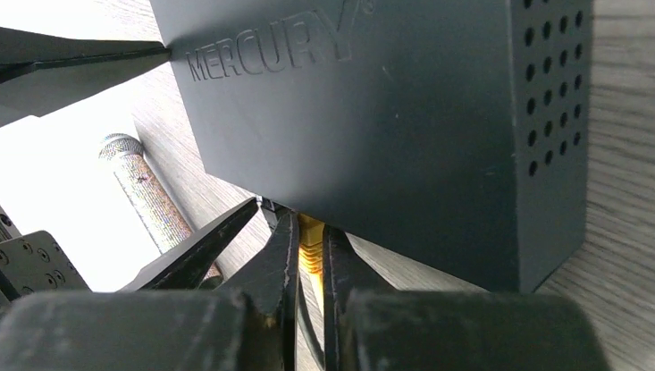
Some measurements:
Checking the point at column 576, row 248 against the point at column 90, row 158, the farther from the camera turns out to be the point at column 90, row 158.
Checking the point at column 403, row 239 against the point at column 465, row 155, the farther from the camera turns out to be the point at column 403, row 239.
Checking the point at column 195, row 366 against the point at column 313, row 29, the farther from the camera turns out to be the point at column 313, row 29.
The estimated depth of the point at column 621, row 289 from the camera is 7.8cm.
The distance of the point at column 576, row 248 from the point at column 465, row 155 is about 3.3cm.
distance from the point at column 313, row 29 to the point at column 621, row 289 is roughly 8.4cm
